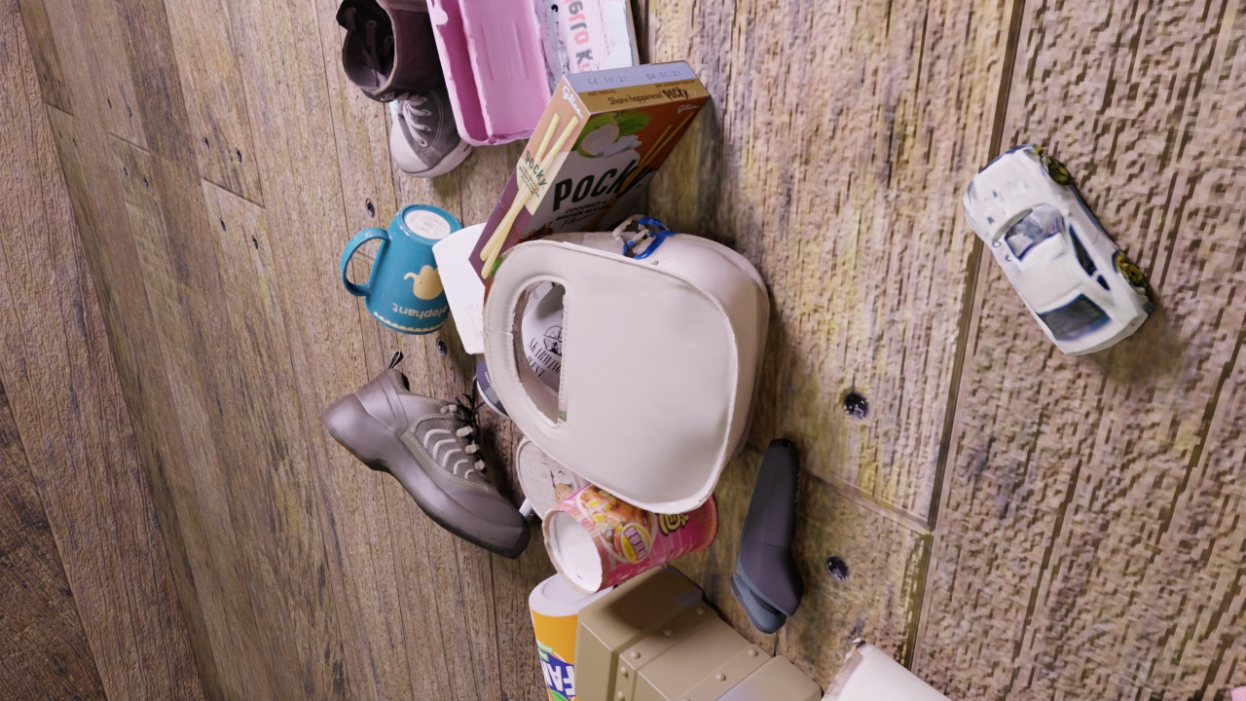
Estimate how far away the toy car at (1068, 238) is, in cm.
42.5
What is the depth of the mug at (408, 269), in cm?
84.0
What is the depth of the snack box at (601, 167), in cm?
61.5
